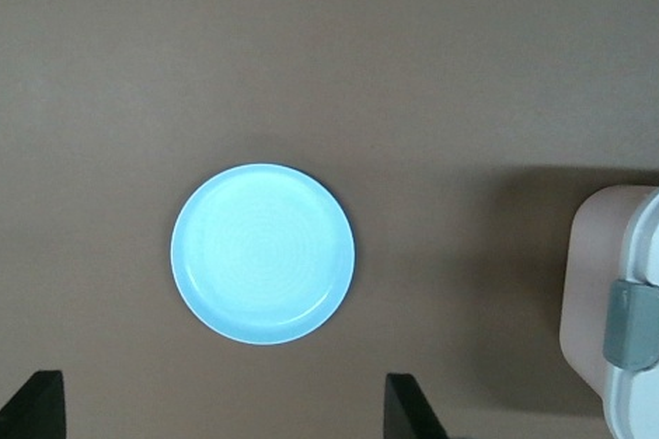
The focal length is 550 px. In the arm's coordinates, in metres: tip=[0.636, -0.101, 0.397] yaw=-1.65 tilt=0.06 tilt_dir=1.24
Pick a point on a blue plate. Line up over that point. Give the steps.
Blue plate: at (262, 253)
Going straight down, the gripper lands at: (272, 230)
Gap right in the picture: about -0.011 m
Gap up in the picture: about -0.023 m
Picture right, in the arm's axes = (cos(yaw), sin(yaw)) = (cos(-1.65), sin(-1.65)) = (-0.079, -0.997)
Picture up, in the arm's axes = (-sin(yaw), cos(yaw)) = (0.997, -0.079)
Move = gap right * picture right + gap up * picture up = -0.011 * (-0.079, -0.997) + (-0.023) * (0.997, -0.079) = (-0.022, 0.013) m
Target = tip + move = (0.636, -0.101) + (-0.022, 0.013) = (0.614, -0.088) m
Distance to move = sqrt((-0.022)^2 + 0.013^2) = 0.026 m
Lined up before the move (within 0.02 m)? 0.026 >= 0.02, so no
